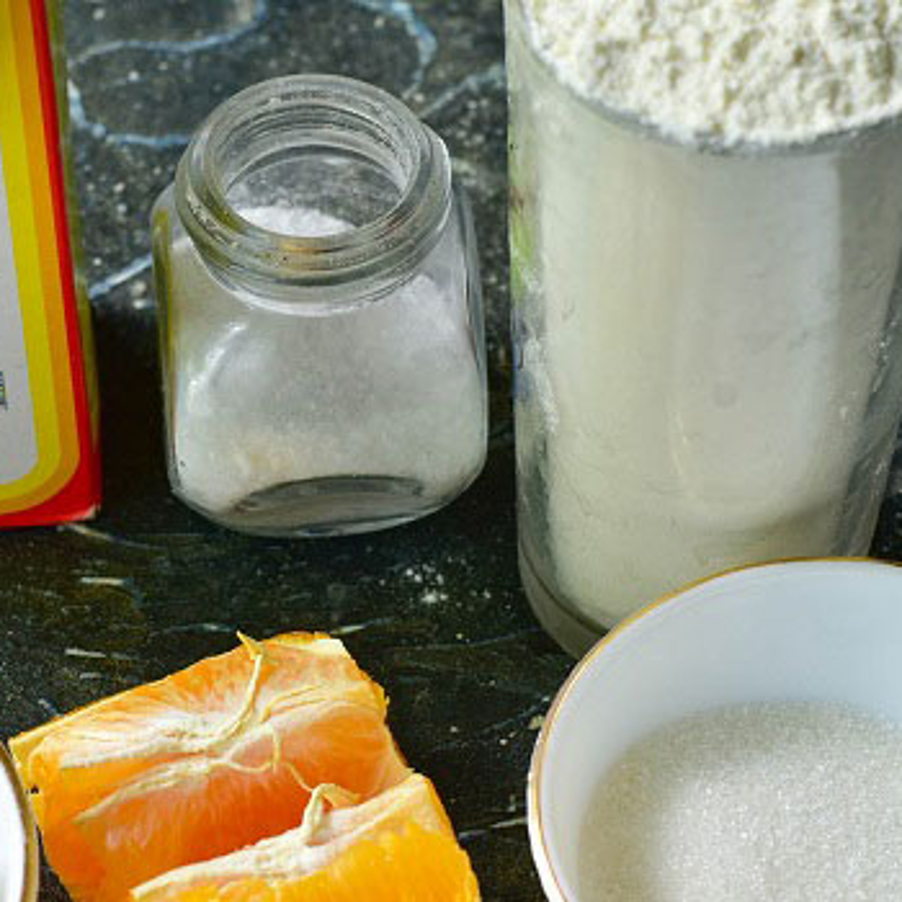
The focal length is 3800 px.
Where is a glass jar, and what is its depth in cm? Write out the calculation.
Position in the image: (318, 313)
Endpoints: (302, 76), (328, 534)
Size in pixels = √((328 − 302)² + (534 − 76)²) = 459 px
Actual size ≈ 7.1 cm
Depth = focal length × actual size / size in pixels = 3800 × 7.1 / 459 = 58.8 cm
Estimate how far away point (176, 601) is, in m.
0.600
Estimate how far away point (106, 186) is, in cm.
66.0
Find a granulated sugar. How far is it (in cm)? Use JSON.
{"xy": [818, 880], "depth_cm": 53.7}
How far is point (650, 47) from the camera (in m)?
0.505
